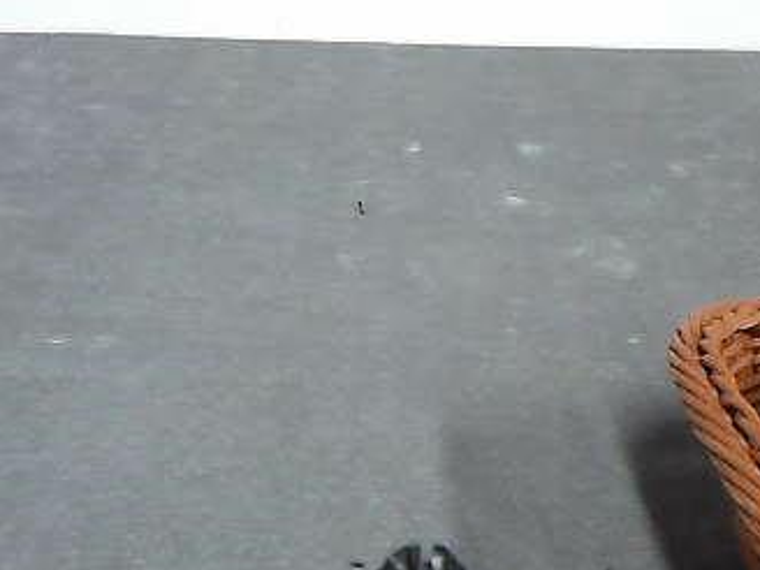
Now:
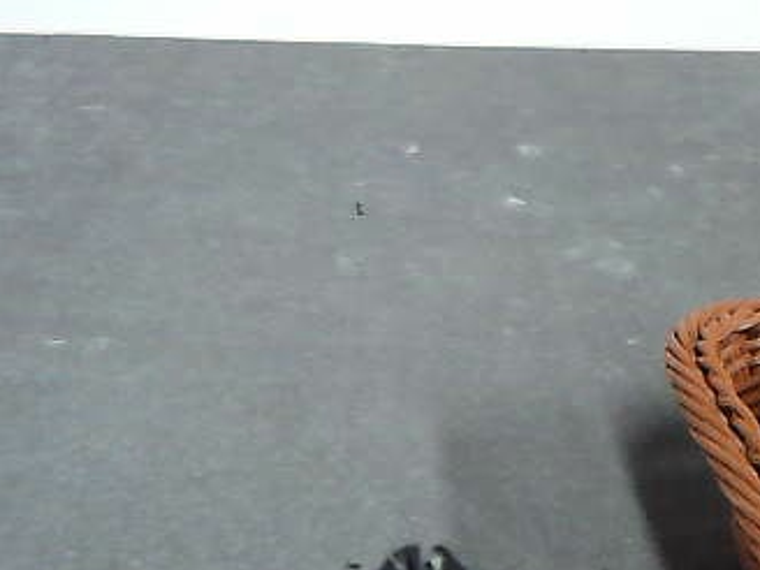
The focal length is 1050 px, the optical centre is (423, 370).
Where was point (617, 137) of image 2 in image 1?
[618, 137]
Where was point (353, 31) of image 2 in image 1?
[354, 30]
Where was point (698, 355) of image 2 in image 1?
[701, 354]
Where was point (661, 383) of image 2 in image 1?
[664, 382]
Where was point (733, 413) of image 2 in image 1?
[736, 412]
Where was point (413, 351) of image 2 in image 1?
[416, 349]
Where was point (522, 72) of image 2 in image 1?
[523, 72]
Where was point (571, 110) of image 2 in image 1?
[572, 109]
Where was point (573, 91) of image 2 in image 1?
[574, 90]
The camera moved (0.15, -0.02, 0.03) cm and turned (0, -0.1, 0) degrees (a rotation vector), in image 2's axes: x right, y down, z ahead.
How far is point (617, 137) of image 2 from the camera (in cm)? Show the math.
Match in image 1: (618, 137)
Lens distortion: small
Corrected for the turn = (618, 137) rotated by (0, 0.1, 0) degrees = (620, 137)
Shift in x = 620 - 617 = 3 px, too small to triangulate
Depth ~ 61.3 cm
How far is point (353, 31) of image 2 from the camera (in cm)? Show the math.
Match in image 1: (354, 30)
Lens distortion: small
Corrected for the turn = (354, 30) rotated by (0, 0.1, 0) degrees = (356, 30)
Shift in x = 356 - 353 = 3 px, too small to triangulate
Depth ~ 75.2 cm
